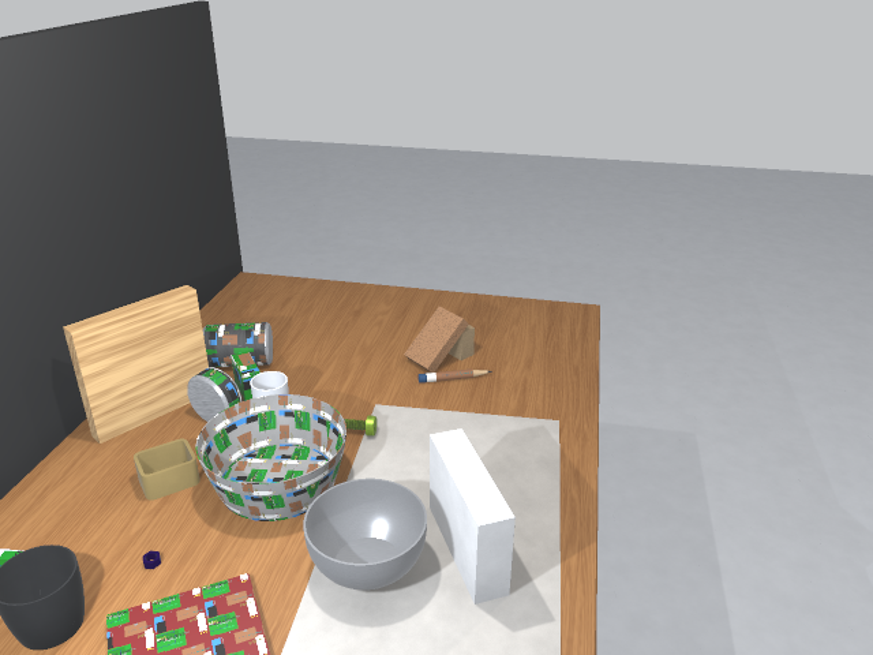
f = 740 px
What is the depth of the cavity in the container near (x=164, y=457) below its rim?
Roughly 1.4 inches

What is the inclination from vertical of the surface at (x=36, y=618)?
Roughly 3 degrees

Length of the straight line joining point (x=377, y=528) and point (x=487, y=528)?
Roughly 7.7 inches

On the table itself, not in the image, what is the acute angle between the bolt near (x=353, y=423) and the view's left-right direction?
Roughly 7 degrees

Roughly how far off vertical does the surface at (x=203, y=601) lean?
Roughly 90 degrees

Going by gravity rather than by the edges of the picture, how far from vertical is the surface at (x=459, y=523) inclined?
Roughly 0 degrees

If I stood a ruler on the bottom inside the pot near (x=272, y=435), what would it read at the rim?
Roughly 3.0 inches

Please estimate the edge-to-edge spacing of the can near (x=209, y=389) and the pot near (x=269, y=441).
Roughly 2.1 inches

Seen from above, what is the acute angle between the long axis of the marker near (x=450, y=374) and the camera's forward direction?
Roughly 79 degrees

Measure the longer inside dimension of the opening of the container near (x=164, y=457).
Roughly 2.5 inches

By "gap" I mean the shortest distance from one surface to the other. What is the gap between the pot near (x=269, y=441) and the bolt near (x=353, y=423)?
Roughly 1.6 inches

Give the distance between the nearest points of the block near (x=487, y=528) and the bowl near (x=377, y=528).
Roughly 1.1 inches

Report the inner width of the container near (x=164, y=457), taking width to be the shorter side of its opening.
Roughly 2.0 inches

